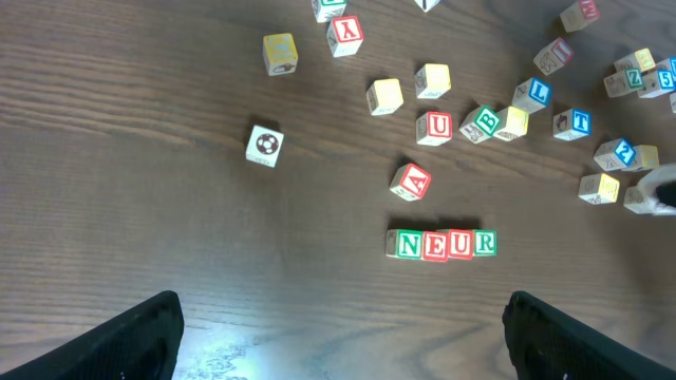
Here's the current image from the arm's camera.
In the camera image, which way does the gripper travel when it goes straight from the yellow-faced cube located at (280, 53) over to the patterned cube located at (435, 121): left or right?

right

Suppose a coordinate system puts the patterned cube located at (435, 121) at a higher x than the yellow-faced cube located at (280, 53). Toward which image side, right or left, does x increase?

right

